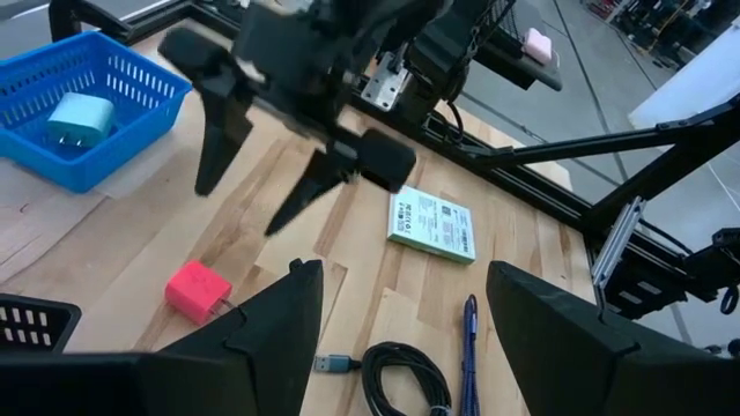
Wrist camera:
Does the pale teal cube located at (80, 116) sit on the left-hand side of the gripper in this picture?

Yes

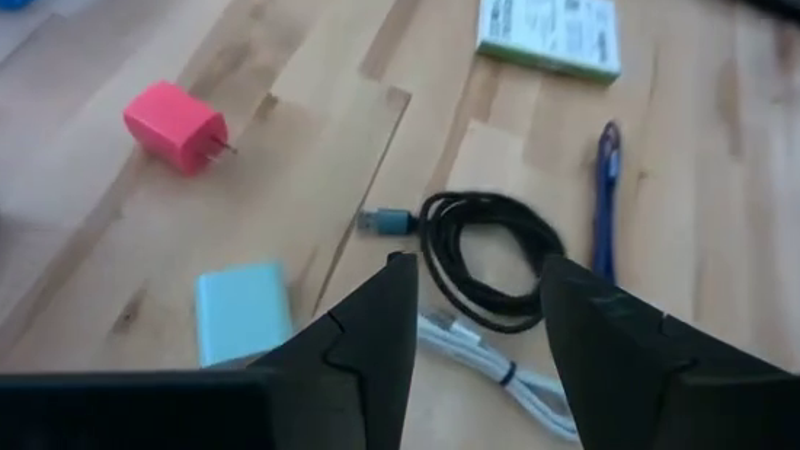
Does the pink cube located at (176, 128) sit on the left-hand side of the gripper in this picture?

Yes

